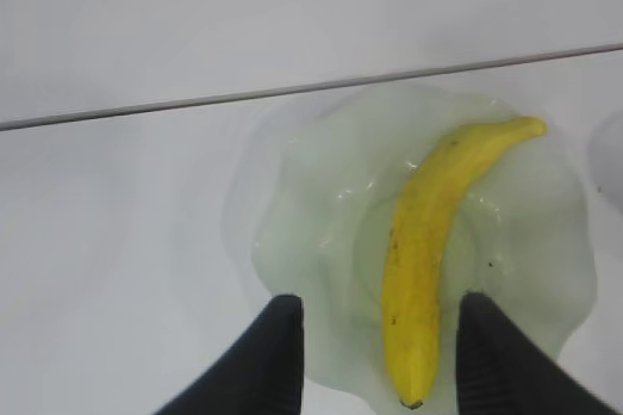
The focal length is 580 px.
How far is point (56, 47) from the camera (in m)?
0.450
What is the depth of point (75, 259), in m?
0.413
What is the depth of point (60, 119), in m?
0.439
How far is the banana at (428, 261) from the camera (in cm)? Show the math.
Actual size ≈ 16.8 cm
Opposite edges: (385, 359), (491, 123)
Size in pixels = √((491 − 385)² + (359 − 123)²) = 259 px
Distance from the camera = focal length × actual size ÷ size in pixels = 580 × 16.8 ÷ 259 = 37.6 cm
